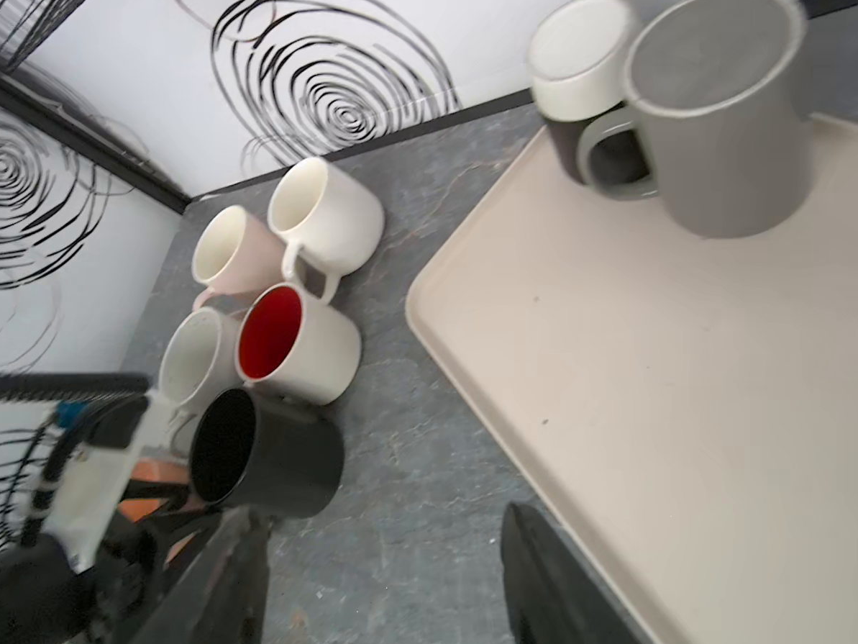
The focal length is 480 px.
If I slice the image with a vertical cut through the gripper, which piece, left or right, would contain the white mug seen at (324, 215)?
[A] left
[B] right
A
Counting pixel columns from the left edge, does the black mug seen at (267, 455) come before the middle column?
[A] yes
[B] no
A
